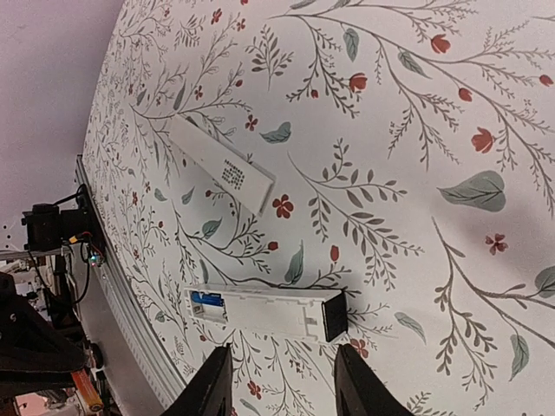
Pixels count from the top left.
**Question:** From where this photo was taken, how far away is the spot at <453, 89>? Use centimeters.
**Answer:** Approximately 12.3 cm

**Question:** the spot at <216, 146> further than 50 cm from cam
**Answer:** Nope

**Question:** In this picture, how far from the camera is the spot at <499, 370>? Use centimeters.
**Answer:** Approximately 10.8 cm

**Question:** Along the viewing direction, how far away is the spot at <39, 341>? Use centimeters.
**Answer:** Approximately 15.2 cm

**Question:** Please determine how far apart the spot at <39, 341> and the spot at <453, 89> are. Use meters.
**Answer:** Approximately 0.308 m

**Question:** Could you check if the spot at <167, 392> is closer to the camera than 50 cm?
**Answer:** Yep

